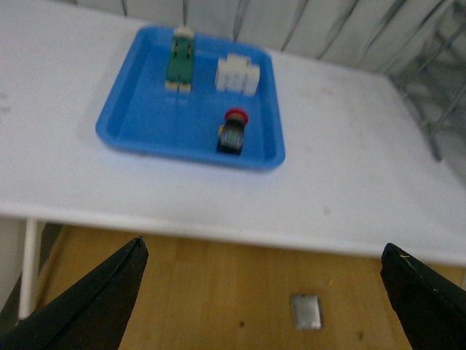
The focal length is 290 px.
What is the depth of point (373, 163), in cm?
51.1
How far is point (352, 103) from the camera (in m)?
0.617
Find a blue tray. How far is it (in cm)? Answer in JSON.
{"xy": [146, 118], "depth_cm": 45.4}
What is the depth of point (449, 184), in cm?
52.3
